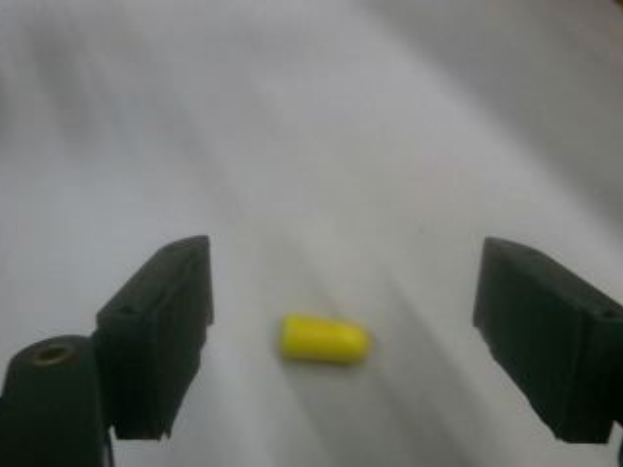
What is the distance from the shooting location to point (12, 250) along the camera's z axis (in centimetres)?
14.9

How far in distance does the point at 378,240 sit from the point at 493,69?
9.4 centimetres

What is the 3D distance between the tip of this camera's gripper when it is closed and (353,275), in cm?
2.6

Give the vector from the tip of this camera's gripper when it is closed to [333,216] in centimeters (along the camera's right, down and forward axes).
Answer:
(0.1, -1.2, 3.5)

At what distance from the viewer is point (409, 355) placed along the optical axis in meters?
0.125

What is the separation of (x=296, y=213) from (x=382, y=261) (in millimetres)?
34

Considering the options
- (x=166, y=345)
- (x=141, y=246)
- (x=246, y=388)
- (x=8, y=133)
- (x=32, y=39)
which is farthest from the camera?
(x=32, y=39)

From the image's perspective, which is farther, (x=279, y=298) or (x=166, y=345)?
(x=279, y=298)

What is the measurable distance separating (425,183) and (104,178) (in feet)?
0.396

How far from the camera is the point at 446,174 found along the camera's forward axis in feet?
0.502

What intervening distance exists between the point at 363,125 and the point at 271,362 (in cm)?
9.5

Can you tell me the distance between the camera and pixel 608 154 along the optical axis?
15.3 cm

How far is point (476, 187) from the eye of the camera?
0.491 ft

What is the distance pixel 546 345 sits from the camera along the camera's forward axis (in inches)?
2.83

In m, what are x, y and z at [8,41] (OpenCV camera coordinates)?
(-0.147, -0.093, 0.202)

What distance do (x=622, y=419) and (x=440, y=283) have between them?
0.072 metres

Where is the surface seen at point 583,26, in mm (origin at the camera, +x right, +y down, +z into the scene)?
(118, -90, 184)

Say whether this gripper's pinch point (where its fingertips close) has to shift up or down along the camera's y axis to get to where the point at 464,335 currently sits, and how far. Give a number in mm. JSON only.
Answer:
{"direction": "down", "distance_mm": 24}

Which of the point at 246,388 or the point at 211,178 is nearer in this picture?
the point at 246,388

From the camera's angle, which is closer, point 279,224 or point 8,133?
point 279,224

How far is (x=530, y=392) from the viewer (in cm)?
7.6

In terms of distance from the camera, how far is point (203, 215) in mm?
151

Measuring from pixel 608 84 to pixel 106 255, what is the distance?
7.95 inches

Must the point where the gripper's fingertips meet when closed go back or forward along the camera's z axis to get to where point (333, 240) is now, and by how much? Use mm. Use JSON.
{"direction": "forward", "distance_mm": 31}

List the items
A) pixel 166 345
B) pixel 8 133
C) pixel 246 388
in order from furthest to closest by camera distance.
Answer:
pixel 8 133 > pixel 246 388 > pixel 166 345

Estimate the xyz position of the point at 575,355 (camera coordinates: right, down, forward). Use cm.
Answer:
(4.0, 1.9, 6.5)

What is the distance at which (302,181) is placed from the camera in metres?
0.155
